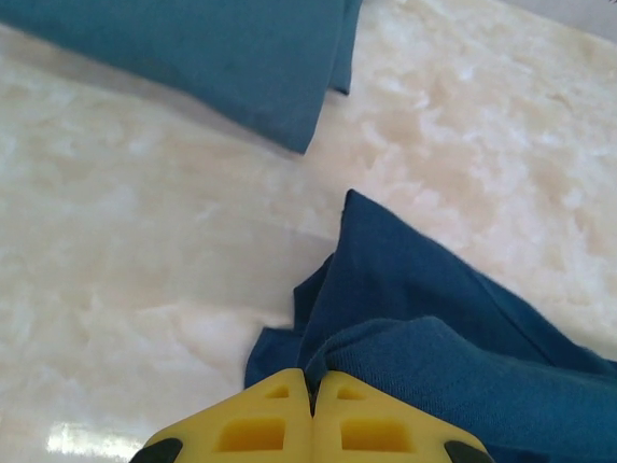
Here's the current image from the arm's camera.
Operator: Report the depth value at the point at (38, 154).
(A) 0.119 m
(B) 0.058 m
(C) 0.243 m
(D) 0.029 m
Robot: C
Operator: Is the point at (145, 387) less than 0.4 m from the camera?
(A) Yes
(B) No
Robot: A
